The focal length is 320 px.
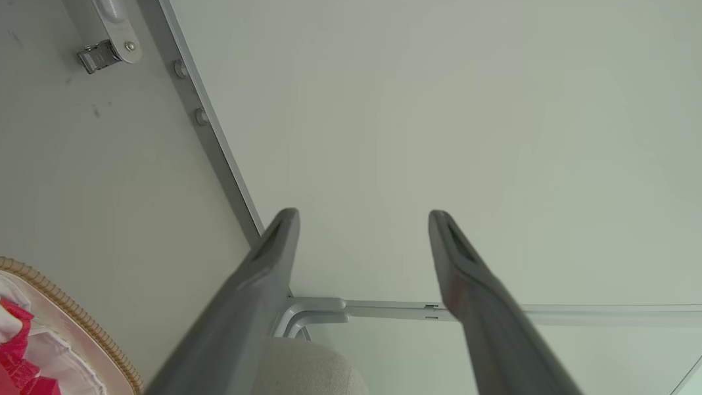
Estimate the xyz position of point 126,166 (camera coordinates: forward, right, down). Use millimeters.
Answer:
(540, -380, -53)

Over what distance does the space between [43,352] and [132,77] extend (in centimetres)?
44.6

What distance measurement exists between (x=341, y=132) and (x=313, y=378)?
476 millimetres

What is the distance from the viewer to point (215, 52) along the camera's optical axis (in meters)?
0.573

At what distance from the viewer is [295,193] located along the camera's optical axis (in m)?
0.730

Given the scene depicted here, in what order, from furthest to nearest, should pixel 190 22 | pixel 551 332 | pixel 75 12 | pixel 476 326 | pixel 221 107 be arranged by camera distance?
pixel 551 332
pixel 221 107
pixel 190 22
pixel 75 12
pixel 476 326

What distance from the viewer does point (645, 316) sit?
0.763m

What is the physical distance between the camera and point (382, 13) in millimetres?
493

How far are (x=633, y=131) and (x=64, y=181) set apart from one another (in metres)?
0.889

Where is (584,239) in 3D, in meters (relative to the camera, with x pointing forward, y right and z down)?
(0.666, 0.500, 0.090)

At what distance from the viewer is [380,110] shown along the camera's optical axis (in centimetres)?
58.3

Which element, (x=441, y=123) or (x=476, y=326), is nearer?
(x=476, y=326)

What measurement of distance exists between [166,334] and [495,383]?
69.7cm

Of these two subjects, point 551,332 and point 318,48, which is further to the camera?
point 551,332

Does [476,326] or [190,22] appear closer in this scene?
[476,326]

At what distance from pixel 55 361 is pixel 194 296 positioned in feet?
1.108

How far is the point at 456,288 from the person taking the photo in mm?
83

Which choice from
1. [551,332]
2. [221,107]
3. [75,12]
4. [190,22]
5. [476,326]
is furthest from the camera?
[551,332]

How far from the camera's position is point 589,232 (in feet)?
2.146

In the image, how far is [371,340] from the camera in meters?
1.029

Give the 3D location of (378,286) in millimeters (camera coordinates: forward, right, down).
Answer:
(868, 78, 240)

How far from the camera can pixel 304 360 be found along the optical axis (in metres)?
0.636

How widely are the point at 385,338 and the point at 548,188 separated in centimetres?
67.0
